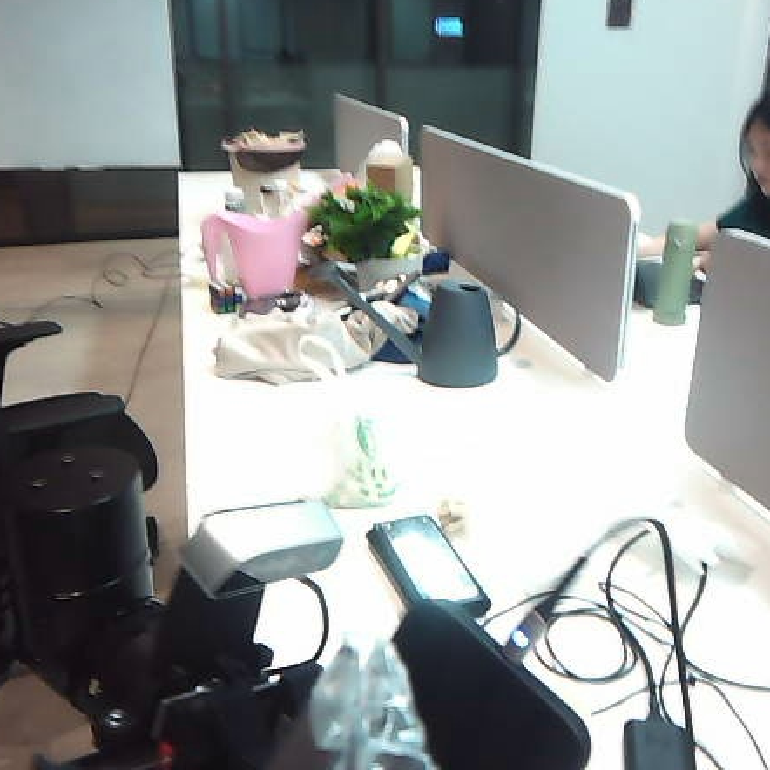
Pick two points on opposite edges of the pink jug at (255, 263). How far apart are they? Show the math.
Actual size ~ 17.2 cm
Edges: (254, 214), (256, 296)
Size in the image = sqrt((256 - 254)**2 + (296 - 214)**2) = 82 px
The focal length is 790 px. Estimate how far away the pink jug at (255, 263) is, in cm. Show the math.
Distance from the camera = focal length * actual size / size in the image = 790 * 17.2 / 82 = 165.7 cm
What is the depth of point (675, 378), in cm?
143.7
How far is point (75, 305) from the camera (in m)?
3.869
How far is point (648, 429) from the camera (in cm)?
124.5
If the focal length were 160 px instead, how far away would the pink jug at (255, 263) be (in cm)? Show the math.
Distance from the camera = focal length * actual size / size in the image = 160 * 17.2 / 82 = 33.6 cm
